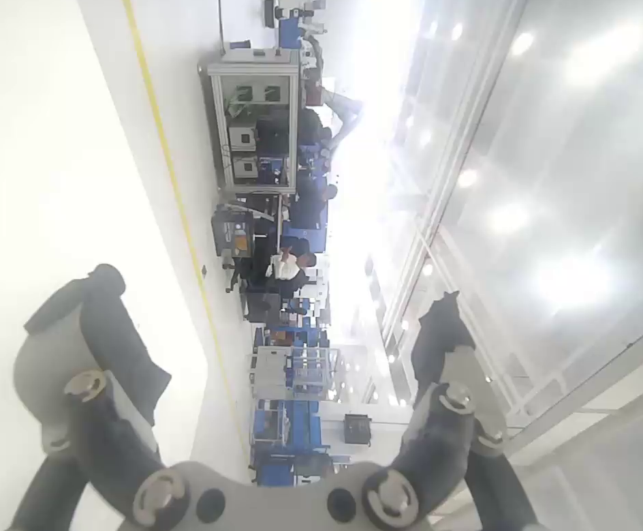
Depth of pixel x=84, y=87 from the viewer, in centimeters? about 36.5 cm
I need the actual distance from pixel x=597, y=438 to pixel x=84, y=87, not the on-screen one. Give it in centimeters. about 609.1 cm
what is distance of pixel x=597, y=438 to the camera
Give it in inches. about 170.4 in
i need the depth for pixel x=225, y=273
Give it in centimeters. about 374.7 cm
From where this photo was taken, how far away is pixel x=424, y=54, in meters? about 7.133 m
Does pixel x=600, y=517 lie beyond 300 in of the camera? no
